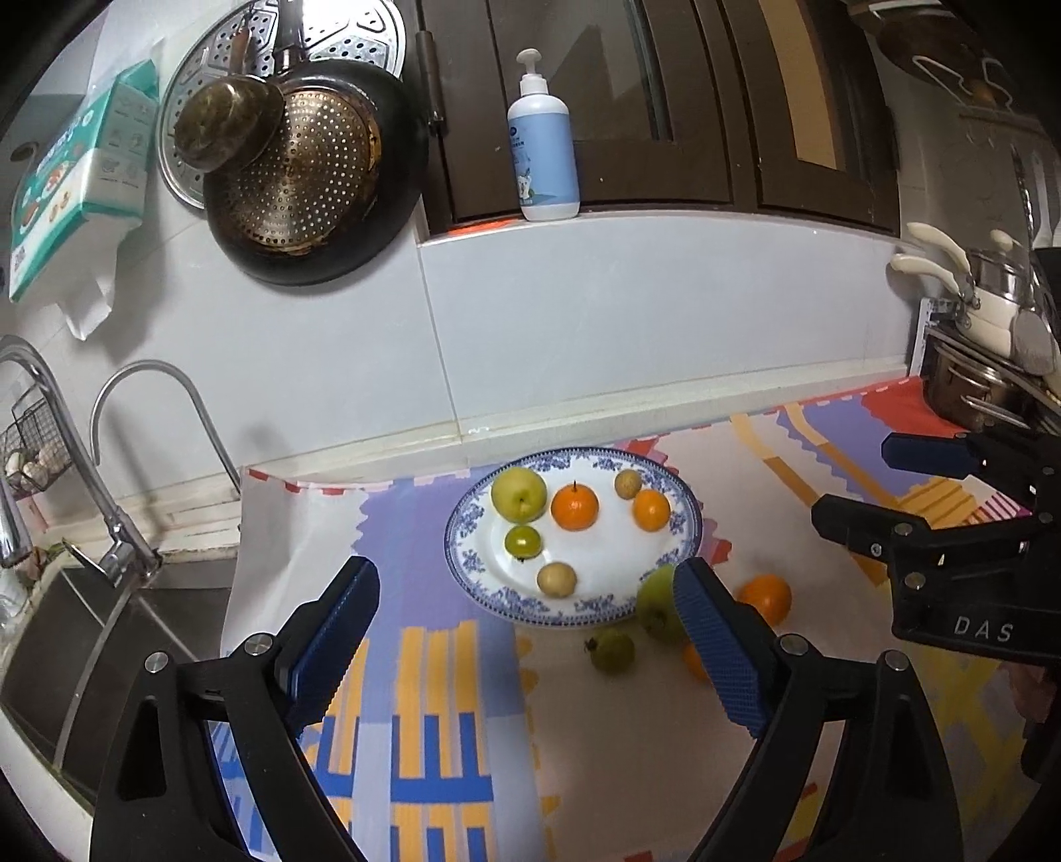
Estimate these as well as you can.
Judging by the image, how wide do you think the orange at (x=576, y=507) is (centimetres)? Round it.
I'd estimate 4 cm.
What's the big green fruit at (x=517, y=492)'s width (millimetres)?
roughly 50 mm
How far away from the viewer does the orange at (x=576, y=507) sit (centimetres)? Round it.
Its depth is about 33 cm.
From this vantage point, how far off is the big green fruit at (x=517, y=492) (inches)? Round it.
14 in or so.
